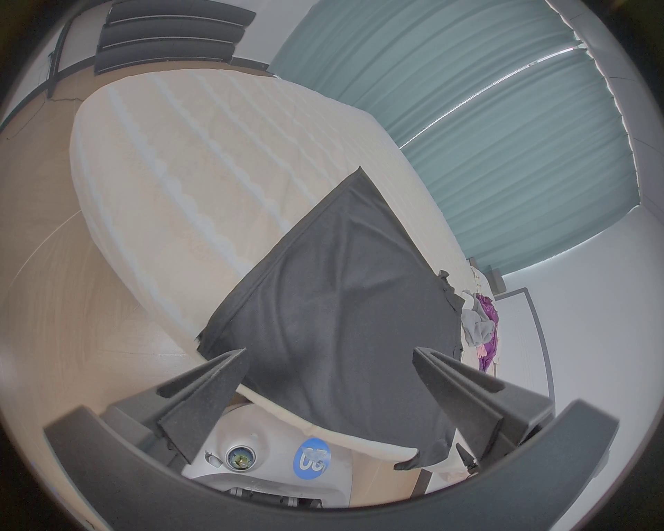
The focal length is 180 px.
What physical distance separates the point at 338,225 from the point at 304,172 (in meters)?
0.107

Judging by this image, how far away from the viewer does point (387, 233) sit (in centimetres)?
36.7

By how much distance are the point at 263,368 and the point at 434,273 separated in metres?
0.523

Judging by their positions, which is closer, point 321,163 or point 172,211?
point 172,211

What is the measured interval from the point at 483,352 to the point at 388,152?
110.6cm

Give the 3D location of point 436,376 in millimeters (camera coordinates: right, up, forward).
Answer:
(46, -49, 64)

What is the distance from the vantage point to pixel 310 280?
20.3cm

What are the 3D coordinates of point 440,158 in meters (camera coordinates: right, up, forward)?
(0.905, 0.890, 1.211)

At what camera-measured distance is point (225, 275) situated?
5.93 inches

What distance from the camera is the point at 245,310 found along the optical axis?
14.9 cm

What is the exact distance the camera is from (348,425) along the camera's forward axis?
6.59 inches

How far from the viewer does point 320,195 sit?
277 millimetres

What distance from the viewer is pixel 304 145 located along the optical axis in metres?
0.306

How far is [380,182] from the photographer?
486mm

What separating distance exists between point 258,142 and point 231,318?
254 millimetres

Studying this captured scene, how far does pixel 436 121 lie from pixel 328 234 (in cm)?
159.9

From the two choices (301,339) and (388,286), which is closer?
(301,339)

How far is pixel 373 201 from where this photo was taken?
0.379 metres

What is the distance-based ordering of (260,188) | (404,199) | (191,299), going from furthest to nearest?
(404,199), (260,188), (191,299)

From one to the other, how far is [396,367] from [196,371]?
272mm

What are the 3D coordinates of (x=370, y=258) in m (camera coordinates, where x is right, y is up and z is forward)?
(0.065, 0.012, 0.296)

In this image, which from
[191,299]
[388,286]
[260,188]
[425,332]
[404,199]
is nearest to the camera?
[191,299]

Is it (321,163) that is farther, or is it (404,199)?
(404,199)
